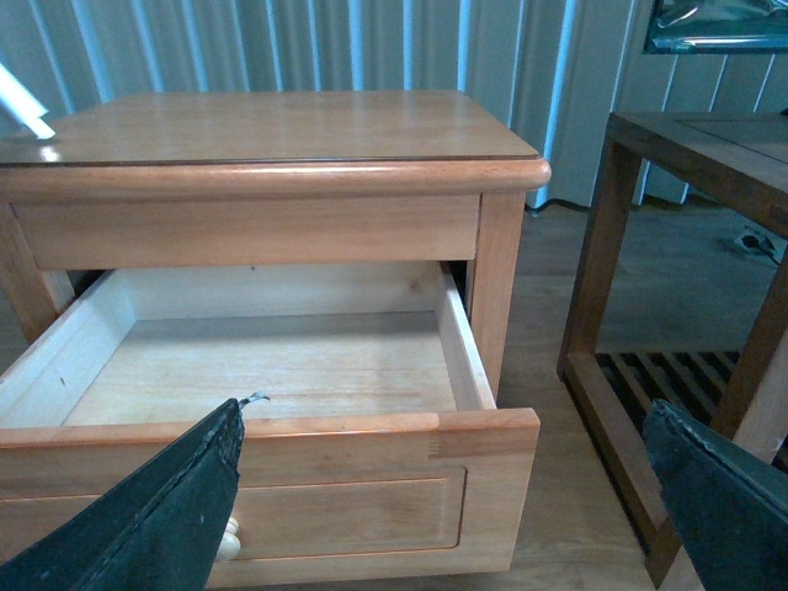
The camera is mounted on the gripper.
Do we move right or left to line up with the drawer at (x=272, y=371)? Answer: Left
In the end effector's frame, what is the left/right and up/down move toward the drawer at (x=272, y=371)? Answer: 12.6 cm left, then 22.3 cm down
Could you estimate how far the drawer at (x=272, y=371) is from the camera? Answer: Around 47.0 cm
